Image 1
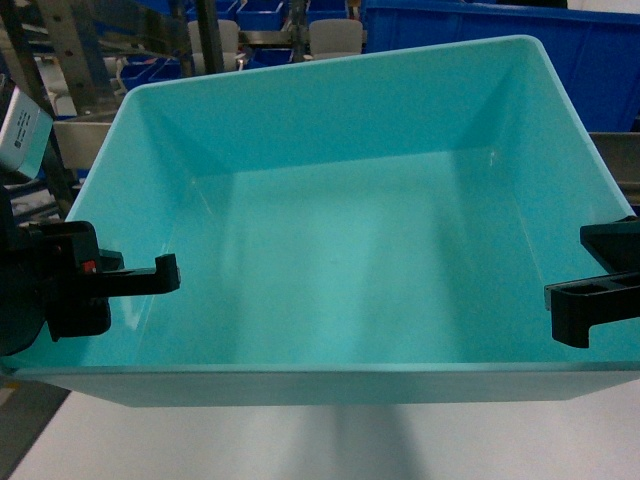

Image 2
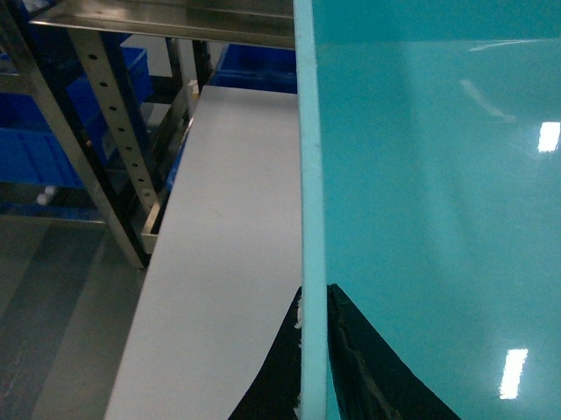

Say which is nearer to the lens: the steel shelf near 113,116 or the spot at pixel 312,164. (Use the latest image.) The spot at pixel 312,164.
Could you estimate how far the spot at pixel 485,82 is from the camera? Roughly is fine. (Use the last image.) 7 inches.
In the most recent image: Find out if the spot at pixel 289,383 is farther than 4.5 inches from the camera No.
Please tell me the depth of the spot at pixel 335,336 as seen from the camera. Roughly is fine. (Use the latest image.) 3 inches.
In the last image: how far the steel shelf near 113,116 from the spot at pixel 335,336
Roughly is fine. 28 inches.
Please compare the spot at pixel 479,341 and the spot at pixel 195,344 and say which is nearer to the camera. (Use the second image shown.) The spot at pixel 479,341.
